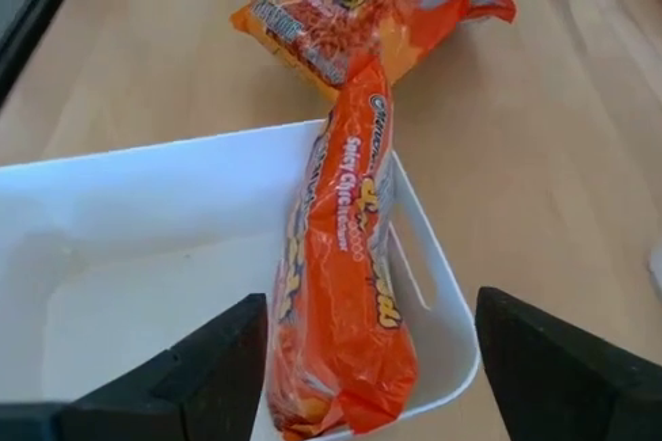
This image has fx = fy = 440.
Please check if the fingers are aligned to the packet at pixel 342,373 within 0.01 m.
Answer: No
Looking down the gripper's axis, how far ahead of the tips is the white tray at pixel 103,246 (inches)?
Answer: 5.3 in
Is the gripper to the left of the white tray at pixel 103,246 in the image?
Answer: No
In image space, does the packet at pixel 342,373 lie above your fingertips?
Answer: No
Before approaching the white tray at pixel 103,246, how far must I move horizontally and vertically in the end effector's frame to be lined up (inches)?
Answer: 5.4 in left, 1.3 in down
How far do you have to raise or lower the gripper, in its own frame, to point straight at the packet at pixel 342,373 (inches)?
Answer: 0.9 in down
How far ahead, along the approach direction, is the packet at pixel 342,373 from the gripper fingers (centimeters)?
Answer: 1.0 cm
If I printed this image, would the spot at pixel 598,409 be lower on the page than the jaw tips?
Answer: Yes
